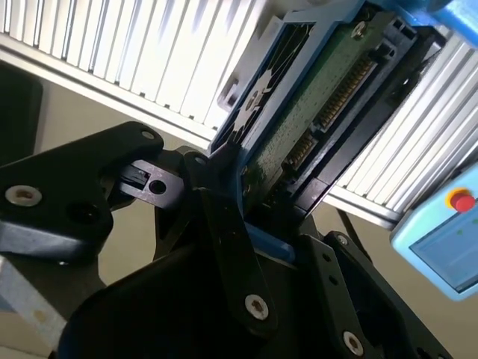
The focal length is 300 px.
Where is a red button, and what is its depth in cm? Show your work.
Location: (461, 201)
Edge pixels: (455, 209), (469, 194)
Apparent size = sqrt((469 - 455)^2 + (209 - 194)^2) = 21 px
Actual size ≈ 2.9 cm
Depth = focal length * actual size / apparent size = 300 * 2.9 / 21 = 41.4 cm
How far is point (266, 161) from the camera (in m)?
0.125
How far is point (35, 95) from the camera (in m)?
1.291
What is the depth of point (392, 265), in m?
1.712
